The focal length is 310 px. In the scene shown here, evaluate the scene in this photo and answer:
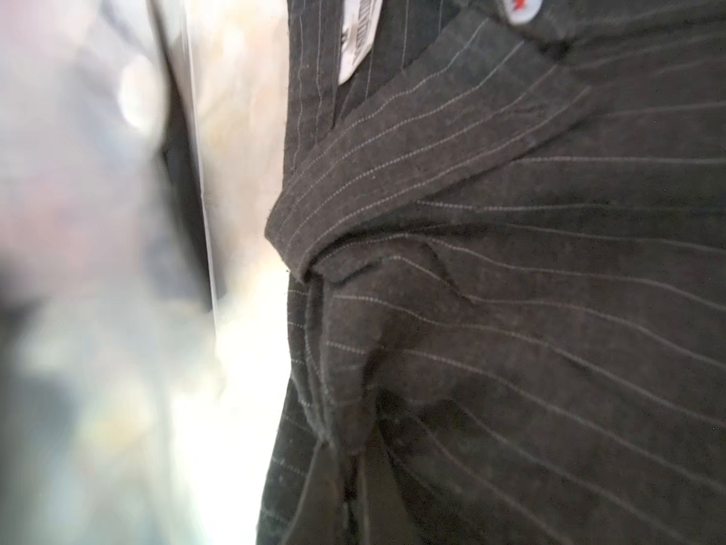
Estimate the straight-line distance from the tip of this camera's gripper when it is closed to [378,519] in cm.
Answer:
3.5

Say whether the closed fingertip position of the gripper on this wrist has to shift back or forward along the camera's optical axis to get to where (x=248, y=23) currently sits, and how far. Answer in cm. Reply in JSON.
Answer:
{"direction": "forward", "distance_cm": 8.1}

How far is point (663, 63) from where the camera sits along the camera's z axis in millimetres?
78

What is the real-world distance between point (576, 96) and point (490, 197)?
3.1 cm

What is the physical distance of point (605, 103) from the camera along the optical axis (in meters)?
0.081

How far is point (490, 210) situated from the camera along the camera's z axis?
0.091 meters

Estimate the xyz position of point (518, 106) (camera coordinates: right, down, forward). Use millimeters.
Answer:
(43, -43, 87)

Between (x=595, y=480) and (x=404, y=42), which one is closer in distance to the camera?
(x=595, y=480)

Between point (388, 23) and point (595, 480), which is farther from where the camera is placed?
point (388, 23)

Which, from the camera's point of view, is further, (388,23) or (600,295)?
(388,23)

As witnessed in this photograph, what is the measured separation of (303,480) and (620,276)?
10.9cm

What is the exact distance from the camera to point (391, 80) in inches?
4.08

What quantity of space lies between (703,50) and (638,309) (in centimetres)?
5.7

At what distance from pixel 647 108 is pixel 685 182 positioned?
1.9cm

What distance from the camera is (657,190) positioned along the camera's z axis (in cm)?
7.7

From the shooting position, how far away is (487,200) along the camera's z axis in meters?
0.091

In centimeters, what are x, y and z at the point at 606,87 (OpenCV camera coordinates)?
(6.2, -4.4, 8.1)

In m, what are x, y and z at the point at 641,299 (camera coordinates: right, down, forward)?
(0.068, 0.006, 0.079)

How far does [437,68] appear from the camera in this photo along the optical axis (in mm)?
97

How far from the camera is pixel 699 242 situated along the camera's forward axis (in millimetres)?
76

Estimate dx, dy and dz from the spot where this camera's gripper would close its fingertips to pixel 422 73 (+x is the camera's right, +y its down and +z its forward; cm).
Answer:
(2.4, -10.9, 0.3)

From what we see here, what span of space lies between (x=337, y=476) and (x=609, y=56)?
0.120 m

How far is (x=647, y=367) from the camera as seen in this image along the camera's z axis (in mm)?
78
